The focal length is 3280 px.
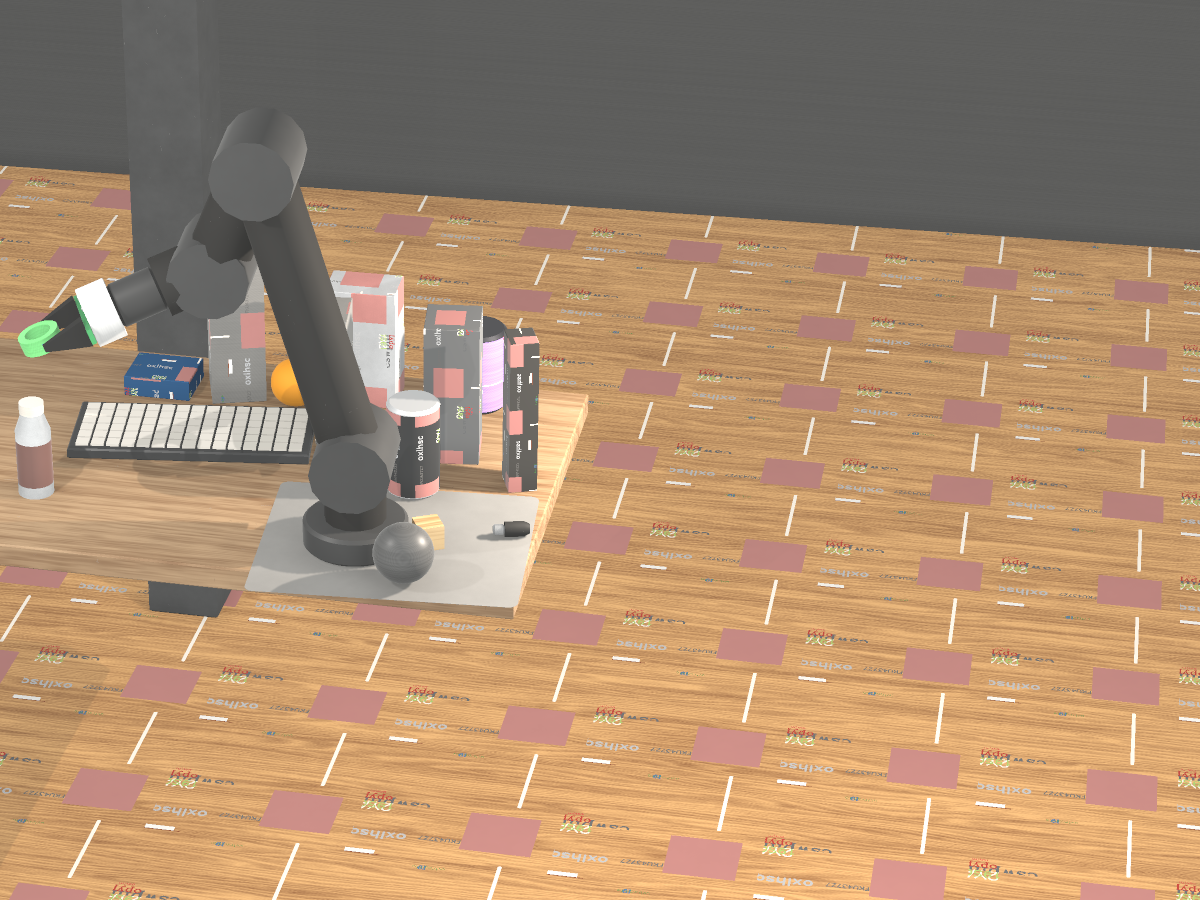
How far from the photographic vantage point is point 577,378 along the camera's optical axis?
6219mm

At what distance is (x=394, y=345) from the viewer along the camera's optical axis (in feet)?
13.738

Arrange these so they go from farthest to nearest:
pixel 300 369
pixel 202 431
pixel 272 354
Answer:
pixel 272 354 → pixel 202 431 → pixel 300 369

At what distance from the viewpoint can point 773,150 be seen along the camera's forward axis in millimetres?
6818

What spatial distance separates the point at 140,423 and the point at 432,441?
0.409 meters

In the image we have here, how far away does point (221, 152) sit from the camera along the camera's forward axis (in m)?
3.641

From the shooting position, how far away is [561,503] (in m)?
5.787

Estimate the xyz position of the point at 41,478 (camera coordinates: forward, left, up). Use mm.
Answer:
(3986, 678, -35)

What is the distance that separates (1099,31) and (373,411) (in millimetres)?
3121

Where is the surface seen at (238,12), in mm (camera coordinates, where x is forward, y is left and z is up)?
(6813, 750, 908)

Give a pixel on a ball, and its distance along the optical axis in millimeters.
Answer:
(403, 552), 3796 millimeters

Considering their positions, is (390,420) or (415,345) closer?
(390,420)

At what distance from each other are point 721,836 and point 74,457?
1293 mm

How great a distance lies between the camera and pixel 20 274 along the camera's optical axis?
6563 mm

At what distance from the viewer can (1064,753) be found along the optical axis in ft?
16.797

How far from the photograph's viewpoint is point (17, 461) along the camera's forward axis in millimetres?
3984

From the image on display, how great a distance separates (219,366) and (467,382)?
0.361m

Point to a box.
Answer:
[163, 376]

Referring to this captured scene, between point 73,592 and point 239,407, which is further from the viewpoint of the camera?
point 73,592
